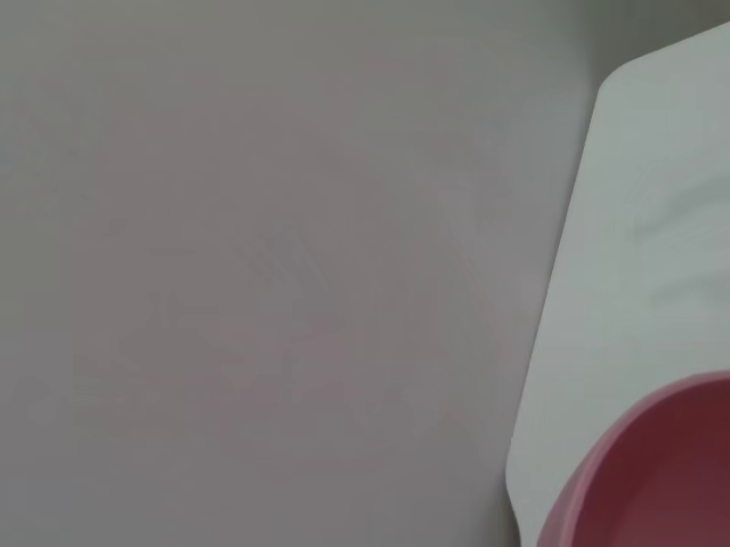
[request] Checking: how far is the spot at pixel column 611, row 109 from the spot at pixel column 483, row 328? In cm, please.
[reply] 24.8 centimeters
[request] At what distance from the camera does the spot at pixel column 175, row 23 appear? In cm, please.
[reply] 31.5 centimeters
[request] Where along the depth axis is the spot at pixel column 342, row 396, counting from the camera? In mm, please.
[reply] 346 millimeters
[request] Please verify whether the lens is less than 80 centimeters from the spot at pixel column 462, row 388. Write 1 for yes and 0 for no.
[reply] 1
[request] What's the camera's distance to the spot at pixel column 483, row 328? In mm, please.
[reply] 437 millimeters
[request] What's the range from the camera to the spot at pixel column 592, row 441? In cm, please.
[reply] 38.9 centimeters
